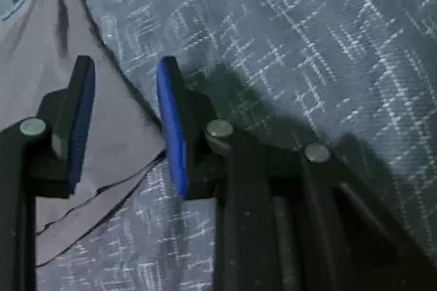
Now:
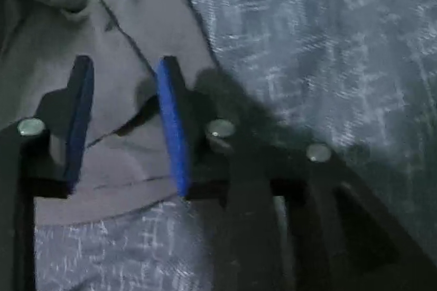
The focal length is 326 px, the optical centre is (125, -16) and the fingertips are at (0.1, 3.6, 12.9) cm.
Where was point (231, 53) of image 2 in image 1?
[137, 70]
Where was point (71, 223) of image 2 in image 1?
[58, 253]
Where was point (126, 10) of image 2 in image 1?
[59, 67]
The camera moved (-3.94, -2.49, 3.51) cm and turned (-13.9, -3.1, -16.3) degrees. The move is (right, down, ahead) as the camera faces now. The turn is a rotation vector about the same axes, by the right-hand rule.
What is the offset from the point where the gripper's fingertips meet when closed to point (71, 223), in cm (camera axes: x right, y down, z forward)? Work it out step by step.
Match in image 1: (58, 253)
Lens distortion: too large to triangulate
Depth ~ 13.9 cm
Right of the camera ~ -2.9 cm
Down from the camera ~ 12.9 cm
From the fingertips = (right, down, depth) - fingertips = (-2.9, 12.9, 13.9) - (0.1, 3.6, 12.9) = (-3.0, 9.3, 1.0) cm
Would the fingertips close on that exact spot? no
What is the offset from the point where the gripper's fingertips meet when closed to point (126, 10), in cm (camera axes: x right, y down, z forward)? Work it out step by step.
Match in image 1: (59, 67)
Lens distortion: small
Without the rotation = (59, 67) rotated by (13.9, 3.1, 16.3) degrees = (70, -32)
Shift in x = 70 - 126 = -56 px
Pixels from centre = 70 - 125 = -55 px
Depth = (focal length * move right - pixels from centre * move ahead) / shift = (326 * (-3.94) - (-55) * 3.51) / (-56) = (-1284.44 - (-193.05)) / (-56) = -1091.39 / (-56) = 19.5 cm
Right of the camera = (x - centre x) * depth / focal length = (126 - 125) * 19.5 / 326 = 0.1 cm
Down from the camera = (y - centre y) * depth / focal length = (10 - (-16)) * 19.5 / 326 = 1.6 cm
From the fingertips = (right, down, depth) - fingertips = (0.1, 1.6, 19.5) - (0.1, 3.6, 12.9) = (0.0, -2.0, 6.6) cm
Would the fingertips close on that exact spot? no
